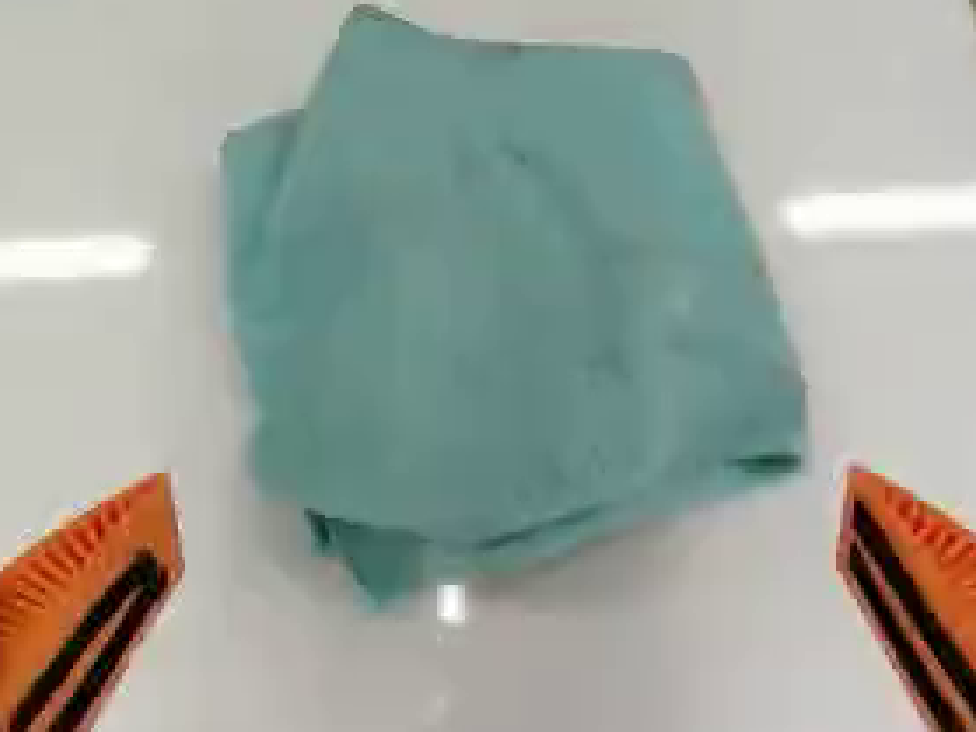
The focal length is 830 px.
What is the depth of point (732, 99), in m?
0.353
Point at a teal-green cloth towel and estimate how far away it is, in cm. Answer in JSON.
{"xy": [508, 320], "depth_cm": 28.6}
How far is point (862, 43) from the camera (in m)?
0.359
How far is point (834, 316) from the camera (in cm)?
32.8
